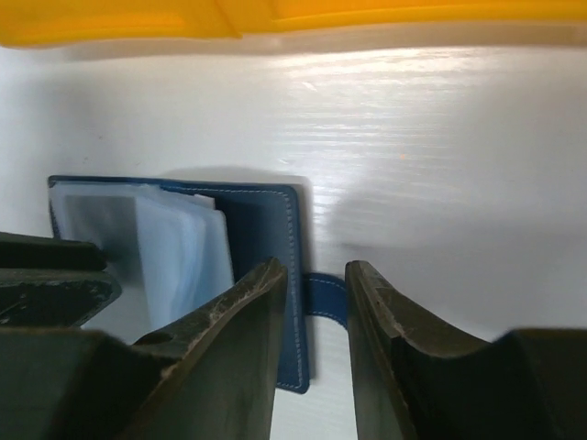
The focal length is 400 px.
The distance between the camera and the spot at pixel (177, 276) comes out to seven inches.
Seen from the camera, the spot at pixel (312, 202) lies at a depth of seven inches.
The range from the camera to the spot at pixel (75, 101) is eight inches.
